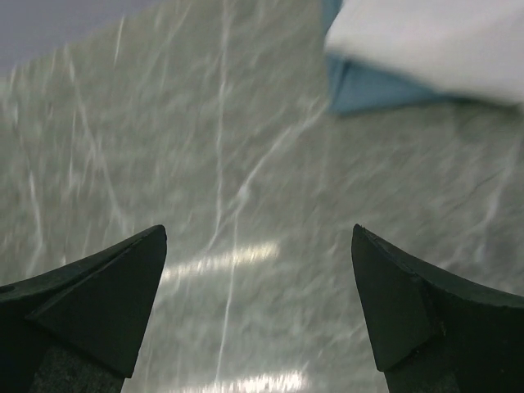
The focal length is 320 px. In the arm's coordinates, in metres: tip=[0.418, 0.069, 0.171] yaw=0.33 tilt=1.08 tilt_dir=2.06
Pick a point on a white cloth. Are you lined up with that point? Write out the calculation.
White cloth: pixel (461, 47)
Where the gripper would land if lowered vertically: (312, 245)
Gap right in the image ≈ 0.128 m
Gap up in the image ≈ 0.153 m
Image right, in the arm's axes = (cos(yaw), sin(yaw)) = (cos(0.33), sin(0.33)) = (0.946, 0.324)
Image up, in the arm's axes = (-sin(yaw), cos(yaw)) = (-0.324, 0.946)
Move = gap right * image right + gap up * image up = 0.128 * (0.946, 0.324) + 0.153 * (-0.324, 0.946) = (0.072, 0.186) m
Goal = tip + move = (0.418, 0.069) + (0.072, 0.186) = (0.490, 0.255) m
Distance to move = sqrt(0.072^2 + 0.186^2) = 0.199 m
Lined up (within 0.02 m)? 0.199 >= 0.02, so no
